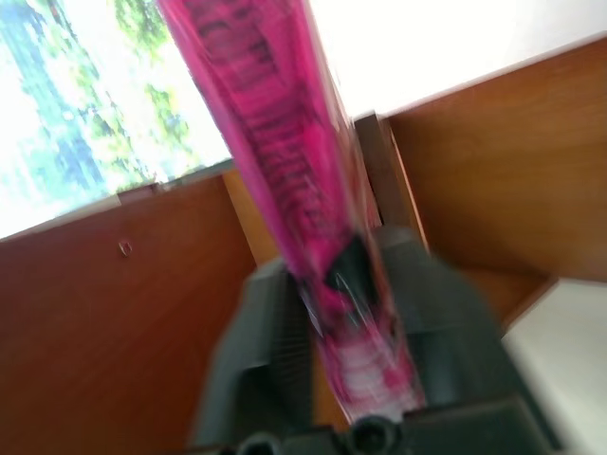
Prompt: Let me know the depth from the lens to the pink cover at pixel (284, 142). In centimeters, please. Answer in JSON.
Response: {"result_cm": 6.4}

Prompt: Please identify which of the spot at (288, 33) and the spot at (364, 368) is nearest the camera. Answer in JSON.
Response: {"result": "spot at (288, 33)"}

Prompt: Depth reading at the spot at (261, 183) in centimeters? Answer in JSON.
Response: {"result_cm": 6.7}

